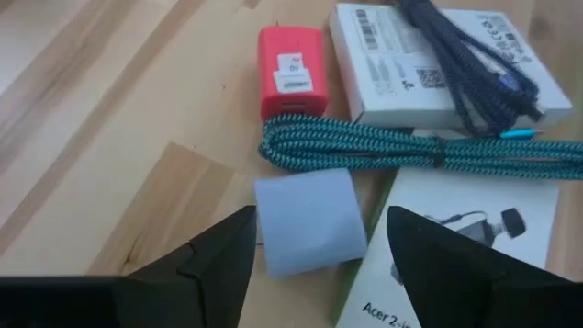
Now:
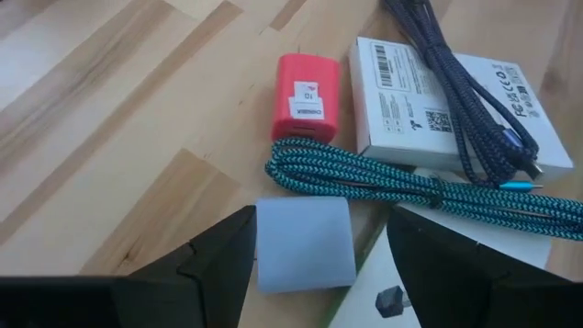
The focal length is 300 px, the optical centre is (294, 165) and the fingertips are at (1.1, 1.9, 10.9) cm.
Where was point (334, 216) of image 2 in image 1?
[336, 189]
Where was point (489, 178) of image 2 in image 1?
[490, 129]
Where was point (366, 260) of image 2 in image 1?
[375, 230]
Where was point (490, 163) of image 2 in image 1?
[490, 112]
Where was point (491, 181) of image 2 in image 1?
[493, 131]
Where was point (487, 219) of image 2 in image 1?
[492, 171]
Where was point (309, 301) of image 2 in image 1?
[322, 277]
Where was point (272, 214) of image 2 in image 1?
[272, 196]
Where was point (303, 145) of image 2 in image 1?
[295, 121]
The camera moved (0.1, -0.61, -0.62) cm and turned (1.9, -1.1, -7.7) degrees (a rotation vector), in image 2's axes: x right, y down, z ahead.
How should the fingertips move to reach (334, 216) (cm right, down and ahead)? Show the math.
Match in image 1: (336, 189)
Lens distortion: small
With the camera's turn undone = (336, 189) rotated by (-1.9, 1.1, 7.7) degrees = (338, 205)
Shift in y = 205 − 216 = -11 px
Pixels from centre = 205 − 165 = 40 px
Depth = (focal length × move down − pixels from centre × move ahead) / shift = (300 × (-0.61) − 40 × (-0.62)) / (-11) = (-183 − (-24.8)) / (-11) = -158.2 / (-11) = 14.4 cm
Right of the camera = (x − centre x) × depth / focal length = (334 − 294) × 14.4 / 300 = 1.9 cm
Down from the camera = (y − centre y) × depth / focal length = (216 − 165) × 14.4 / 300 = 2.4 cm
Offset = (right, down, depth) − fingertips = (1.9, 2.4, 14.4) − (1.1, 1.9, 10.9) = (0.8, 0.5, 3.5) cm
Between the fingers? no
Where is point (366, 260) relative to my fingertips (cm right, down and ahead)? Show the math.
Match in image 1: (375, 230)
Lens distortion: small
With the camera's turn undone = (375, 230) rotated by (-1.9, 1.1, 7.7) degrees = (372, 252)
Shift in y = 252 − 260 = -8 px, too small to triangulate
Estimated depth ≈ 14.3 cm
Right of the camera = (x − centre x) × depth / focal length = (366 − 294) × 14.3 / 300 = 3.4 cm
Down from the camera = (y − centre y) × depth / focal length = (260 − 165) × 14.3 / 300 = 4.5 cm
Offset = (right, down, depth) − fingertips = (3.4, 4.5, 14.3) − (1.1, 1.9, 10.9) = (2.3, 2.6, 3.4) cm
Between the fingers? no
